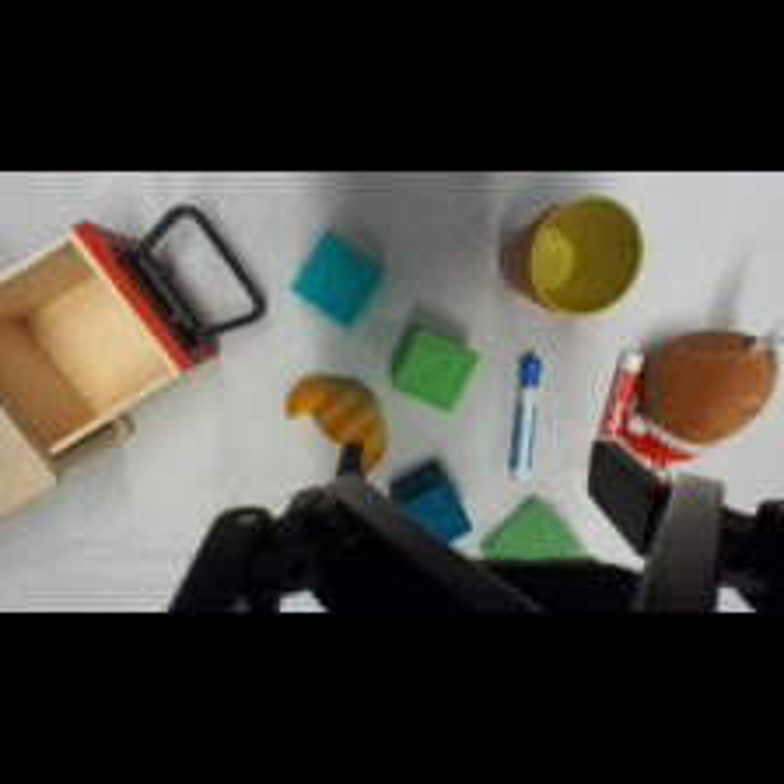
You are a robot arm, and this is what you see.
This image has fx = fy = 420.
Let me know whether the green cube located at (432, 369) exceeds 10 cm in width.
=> no
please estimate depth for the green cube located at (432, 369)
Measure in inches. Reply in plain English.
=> From where the picture was taken, the green cube located at (432, 369) is about 14.3 in away.
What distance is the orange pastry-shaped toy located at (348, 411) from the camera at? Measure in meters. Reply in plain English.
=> From where the picture was taken, the orange pastry-shaped toy located at (348, 411) is about 0.389 m away.
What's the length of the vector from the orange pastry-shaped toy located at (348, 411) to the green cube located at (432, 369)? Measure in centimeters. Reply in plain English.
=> From the orange pastry-shaped toy located at (348, 411) to the green cube located at (432, 369) it is 8.7 cm.
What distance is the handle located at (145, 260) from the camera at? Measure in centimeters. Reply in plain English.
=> Looking through the camera, the handle located at (145, 260) is about 32.9 cm away.
